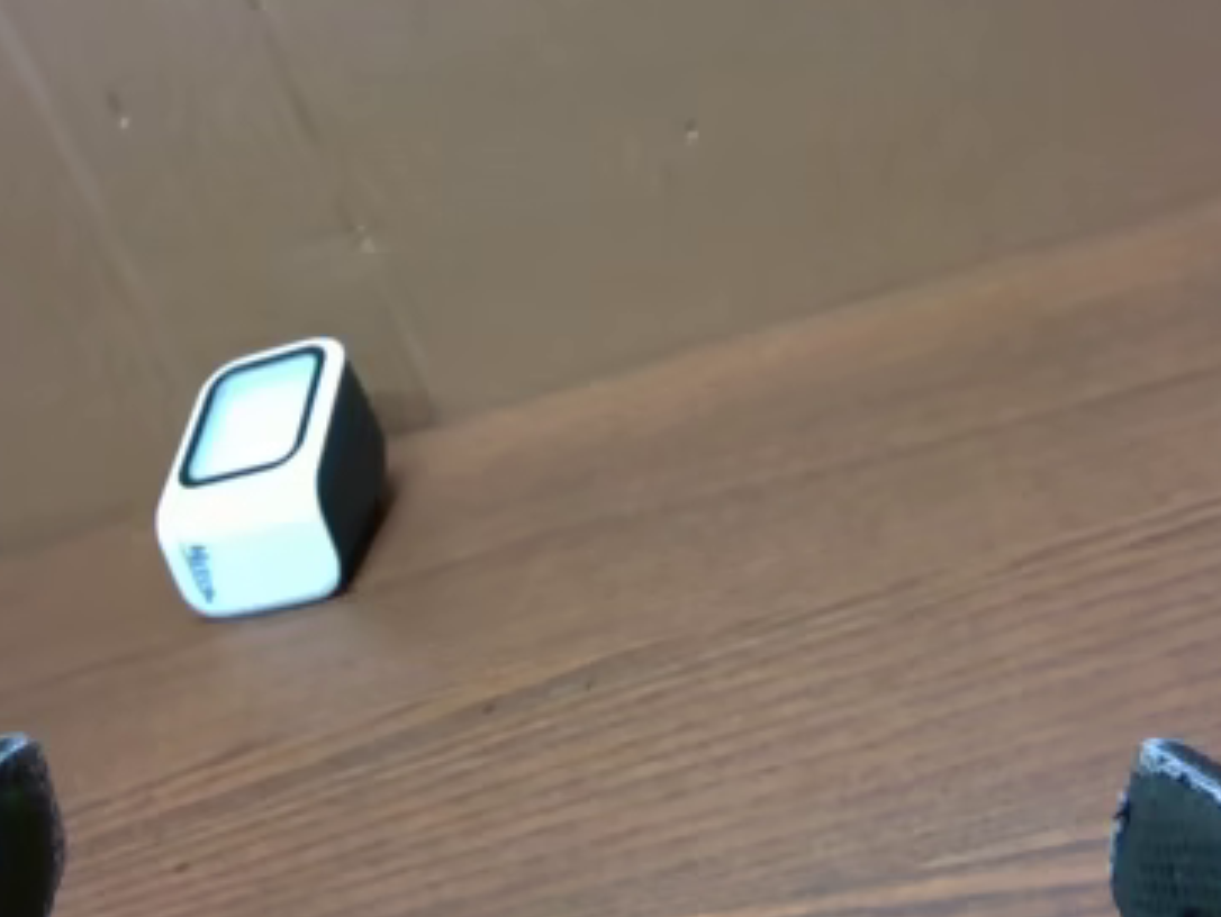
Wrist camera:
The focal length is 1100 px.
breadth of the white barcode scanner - 5 inches
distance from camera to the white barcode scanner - 20 inches
